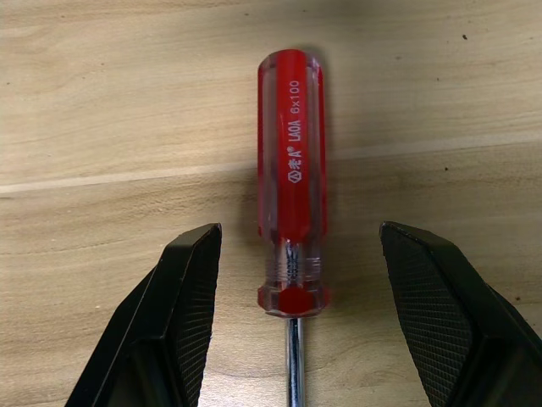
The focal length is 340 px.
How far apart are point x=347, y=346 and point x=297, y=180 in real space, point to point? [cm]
Approximately 6.0 cm
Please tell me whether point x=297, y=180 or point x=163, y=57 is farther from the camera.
Point x=163, y=57
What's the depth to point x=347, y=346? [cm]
Approximately 11.5 cm
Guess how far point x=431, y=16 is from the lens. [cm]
Approximately 13.3 cm
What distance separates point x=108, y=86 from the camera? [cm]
Approximately 14.5 cm
